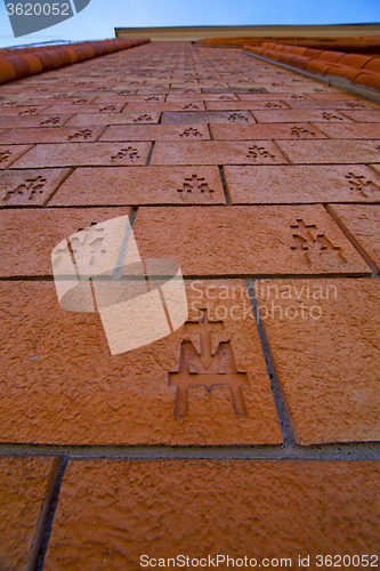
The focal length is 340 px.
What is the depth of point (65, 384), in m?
0.294
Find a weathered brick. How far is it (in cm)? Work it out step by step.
Pixel: (248, 241)
Edge pixels: (134, 232), (355, 250)
Size in pixels = √((355 − 134)² + (250 − 232)²) = 222 px
Actual size ≈ 28.0 cm
Depth = focal length × actual size ÷ size in pixels = 340 × 28.0 ÷ 222 = 42.9 cm
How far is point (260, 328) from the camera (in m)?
0.335
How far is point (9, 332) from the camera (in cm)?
33.3
